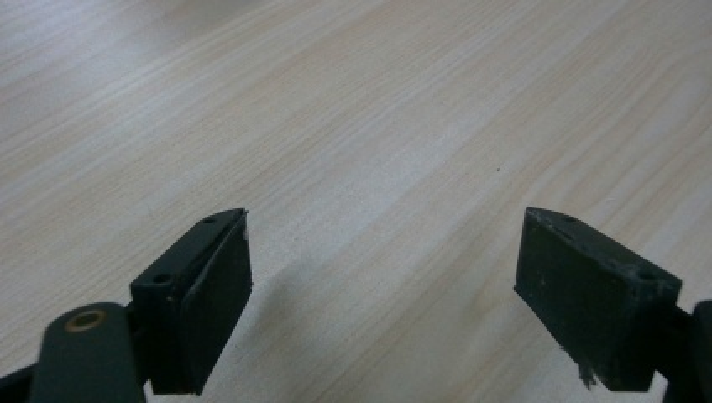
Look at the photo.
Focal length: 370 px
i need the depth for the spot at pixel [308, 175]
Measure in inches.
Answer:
5.2 inches, roughly.
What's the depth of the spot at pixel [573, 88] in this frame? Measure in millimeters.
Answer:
It's 151 millimeters away.
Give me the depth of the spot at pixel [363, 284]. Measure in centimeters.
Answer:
It's 11.5 centimeters away.
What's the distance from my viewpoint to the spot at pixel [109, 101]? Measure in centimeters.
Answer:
It's 14.9 centimeters away.
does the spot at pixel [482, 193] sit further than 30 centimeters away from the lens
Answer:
no
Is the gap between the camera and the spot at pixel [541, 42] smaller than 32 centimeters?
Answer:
yes
